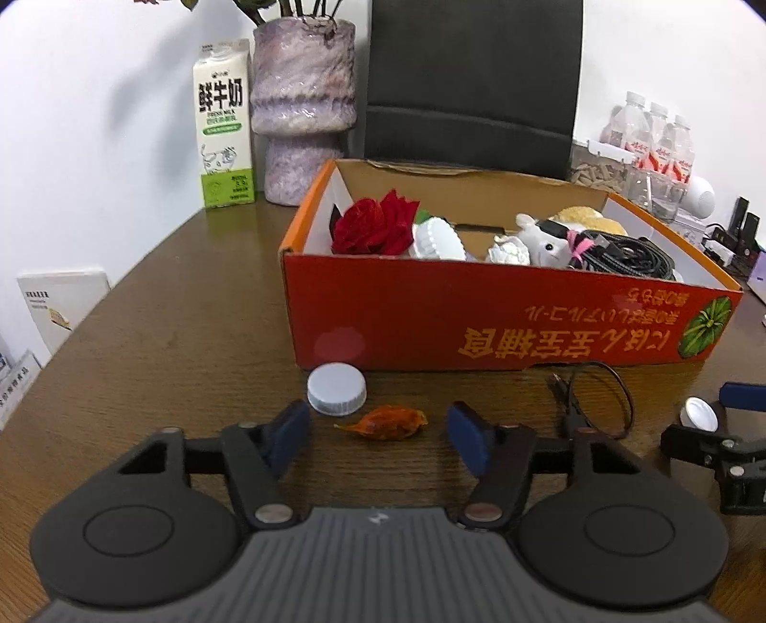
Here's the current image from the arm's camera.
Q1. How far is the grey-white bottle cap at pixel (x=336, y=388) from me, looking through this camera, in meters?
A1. Depth: 0.171 m.

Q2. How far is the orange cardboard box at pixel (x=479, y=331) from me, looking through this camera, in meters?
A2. Depth: 0.175 m.

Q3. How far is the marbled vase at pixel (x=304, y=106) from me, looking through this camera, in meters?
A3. Depth: 0.340 m.

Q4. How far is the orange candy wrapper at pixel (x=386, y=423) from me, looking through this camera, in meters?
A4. Depth: 0.155 m.

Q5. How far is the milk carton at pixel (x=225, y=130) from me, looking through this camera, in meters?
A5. Depth: 0.376 m.

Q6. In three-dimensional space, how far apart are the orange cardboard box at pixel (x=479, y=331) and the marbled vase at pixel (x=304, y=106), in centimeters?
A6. They're about 32.3 cm apart.

